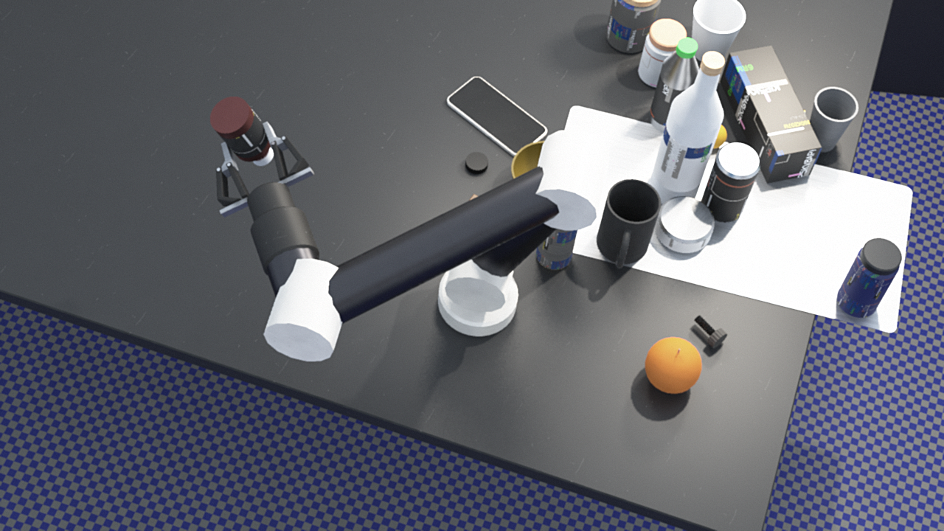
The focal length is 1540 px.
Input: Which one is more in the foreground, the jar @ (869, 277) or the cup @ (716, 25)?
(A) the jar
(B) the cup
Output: (A)
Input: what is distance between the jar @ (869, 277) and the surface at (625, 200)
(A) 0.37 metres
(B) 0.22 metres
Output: (A)
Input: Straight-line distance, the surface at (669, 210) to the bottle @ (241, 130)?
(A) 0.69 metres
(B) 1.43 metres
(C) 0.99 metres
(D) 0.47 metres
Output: (A)
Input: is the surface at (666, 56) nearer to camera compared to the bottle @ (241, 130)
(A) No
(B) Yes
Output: (A)
